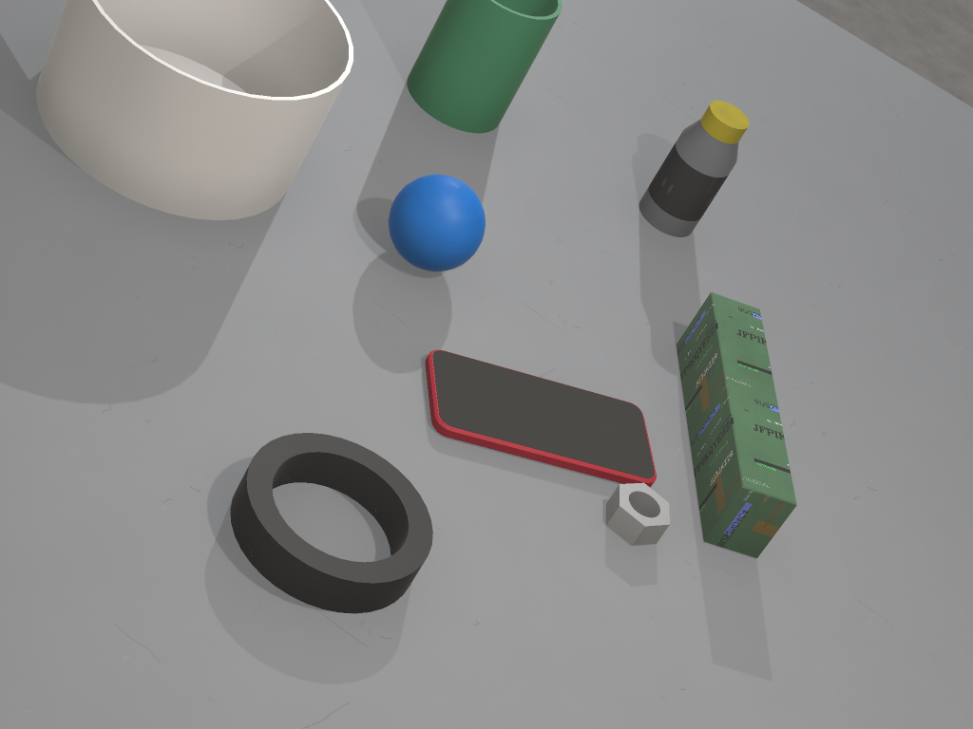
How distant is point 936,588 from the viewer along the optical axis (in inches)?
53.81

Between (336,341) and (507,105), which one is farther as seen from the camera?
(507,105)

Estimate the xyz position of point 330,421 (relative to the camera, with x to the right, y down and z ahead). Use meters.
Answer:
(-0.087, 0.032, 1.235)

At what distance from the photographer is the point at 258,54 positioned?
1.414 m

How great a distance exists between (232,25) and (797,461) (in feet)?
1.480

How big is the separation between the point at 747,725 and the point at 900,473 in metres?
0.300

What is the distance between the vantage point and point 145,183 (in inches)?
50.99

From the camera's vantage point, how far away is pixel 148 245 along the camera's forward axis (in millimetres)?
1279

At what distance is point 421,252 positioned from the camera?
4.417 ft

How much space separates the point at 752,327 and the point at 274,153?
1.056ft

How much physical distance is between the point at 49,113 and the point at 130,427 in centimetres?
24.6

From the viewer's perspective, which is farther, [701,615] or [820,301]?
[820,301]

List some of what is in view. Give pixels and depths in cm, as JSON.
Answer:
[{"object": "nut", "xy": [638, 514], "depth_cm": 126.5}]

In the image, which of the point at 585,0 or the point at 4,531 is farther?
the point at 585,0

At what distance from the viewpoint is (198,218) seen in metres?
1.317

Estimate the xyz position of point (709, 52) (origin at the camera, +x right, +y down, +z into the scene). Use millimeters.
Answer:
(176, -246, 1759)

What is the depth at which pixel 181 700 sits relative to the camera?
1.043 m

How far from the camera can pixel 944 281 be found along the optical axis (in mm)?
1653
